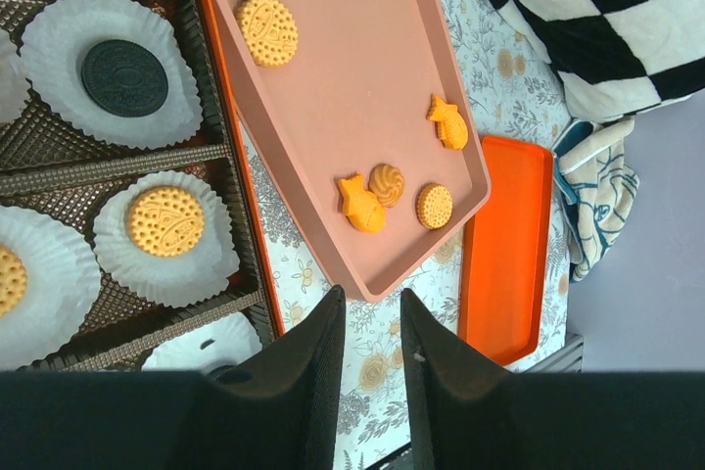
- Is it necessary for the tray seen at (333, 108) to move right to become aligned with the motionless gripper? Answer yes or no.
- yes
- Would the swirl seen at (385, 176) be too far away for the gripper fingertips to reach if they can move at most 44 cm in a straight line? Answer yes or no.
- no
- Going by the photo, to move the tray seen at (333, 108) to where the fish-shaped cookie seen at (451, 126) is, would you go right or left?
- right
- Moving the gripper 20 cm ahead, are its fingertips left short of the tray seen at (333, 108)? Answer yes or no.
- yes
